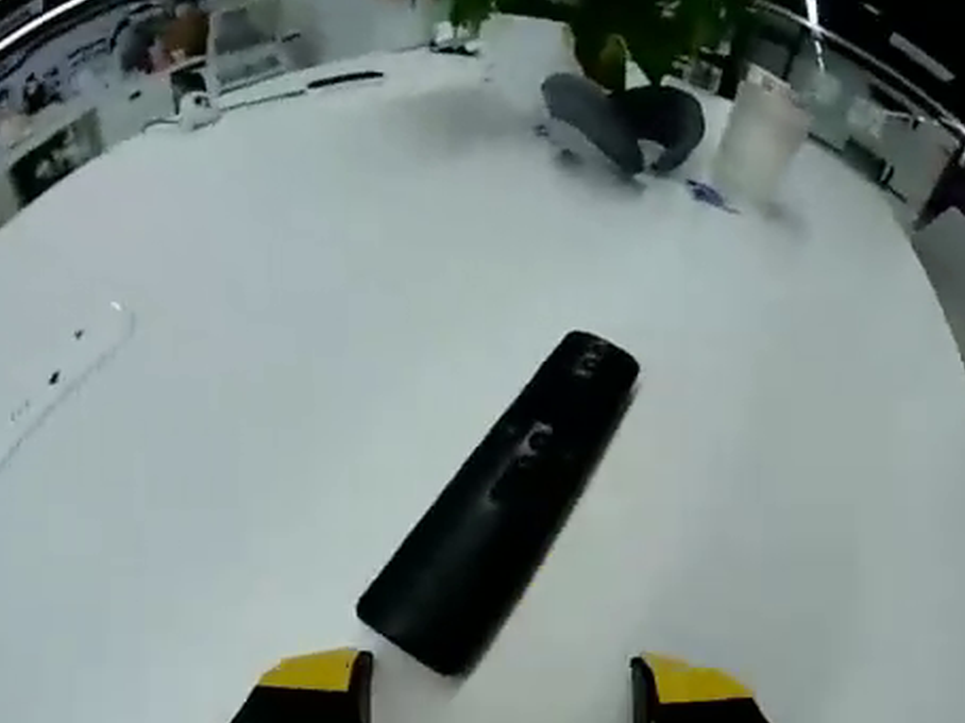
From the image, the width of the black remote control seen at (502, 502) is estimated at 4.2 centimeters.
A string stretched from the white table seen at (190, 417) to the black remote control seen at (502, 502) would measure 14.3 centimeters.
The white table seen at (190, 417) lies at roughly 16.3 centimeters from the camera.
